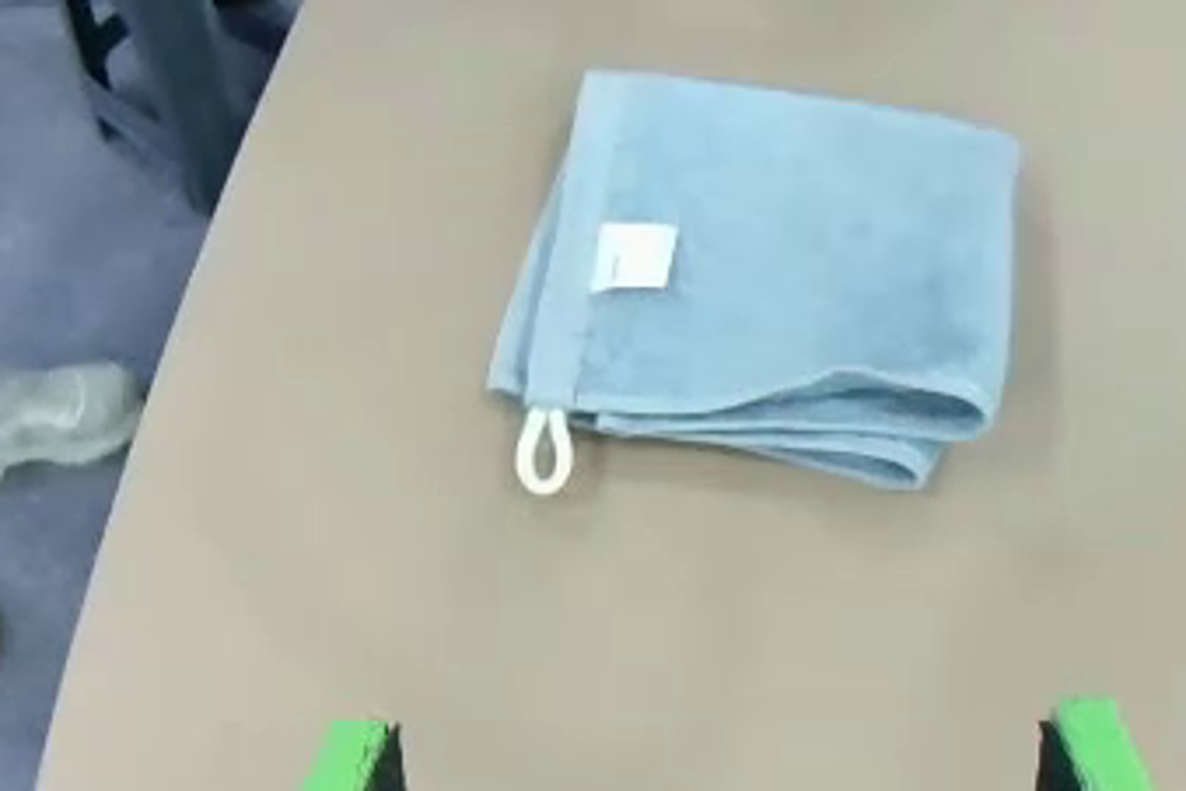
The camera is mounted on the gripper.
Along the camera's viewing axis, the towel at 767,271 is 51 cm out.
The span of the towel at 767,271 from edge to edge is 20 cm.
